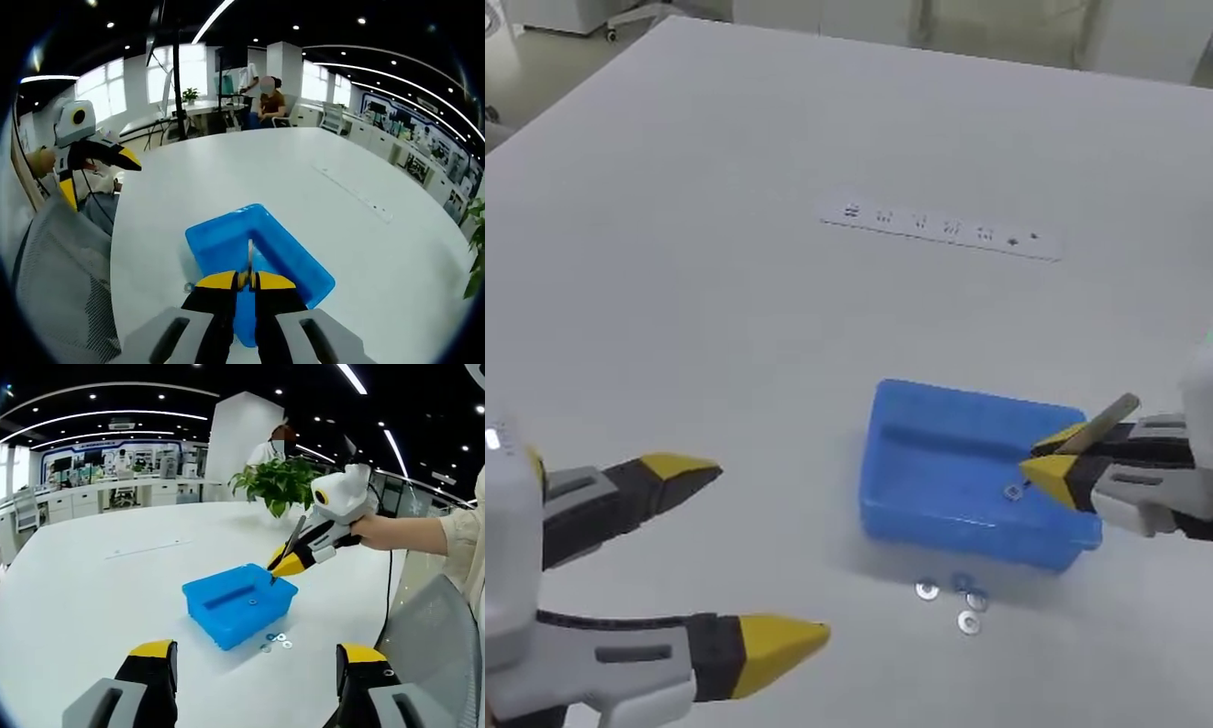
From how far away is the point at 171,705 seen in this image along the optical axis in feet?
0.192

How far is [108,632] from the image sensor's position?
0.765ft

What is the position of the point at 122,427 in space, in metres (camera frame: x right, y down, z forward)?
(-3.524, -3.362, 3.971)

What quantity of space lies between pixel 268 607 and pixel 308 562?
0.091m

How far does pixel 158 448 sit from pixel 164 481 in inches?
131.64

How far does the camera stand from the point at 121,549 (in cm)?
49.7

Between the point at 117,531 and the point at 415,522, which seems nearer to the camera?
the point at 415,522

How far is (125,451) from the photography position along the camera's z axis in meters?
4.254

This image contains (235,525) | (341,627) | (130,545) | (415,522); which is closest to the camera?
(415,522)

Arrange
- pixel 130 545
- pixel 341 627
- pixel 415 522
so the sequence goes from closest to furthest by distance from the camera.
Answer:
1. pixel 415 522
2. pixel 341 627
3. pixel 130 545

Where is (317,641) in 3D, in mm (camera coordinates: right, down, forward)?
(121, 158, 273)

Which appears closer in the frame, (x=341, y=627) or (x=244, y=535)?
(x=341, y=627)

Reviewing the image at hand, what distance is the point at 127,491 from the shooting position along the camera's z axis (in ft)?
12.750

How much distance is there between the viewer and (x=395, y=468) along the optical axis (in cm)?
356.4

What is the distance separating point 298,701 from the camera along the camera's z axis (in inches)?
6.83

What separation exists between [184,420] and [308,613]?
5.767 m

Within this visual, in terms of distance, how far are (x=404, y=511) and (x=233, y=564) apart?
5399mm

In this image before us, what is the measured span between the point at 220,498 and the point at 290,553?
3.009m

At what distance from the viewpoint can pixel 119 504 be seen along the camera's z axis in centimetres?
381.4

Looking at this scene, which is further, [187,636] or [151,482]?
[151,482]

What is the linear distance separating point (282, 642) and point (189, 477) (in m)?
3.385

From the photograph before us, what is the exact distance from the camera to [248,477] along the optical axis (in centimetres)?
79.9

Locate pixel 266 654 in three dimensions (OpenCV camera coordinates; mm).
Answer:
(32, 158, 247)
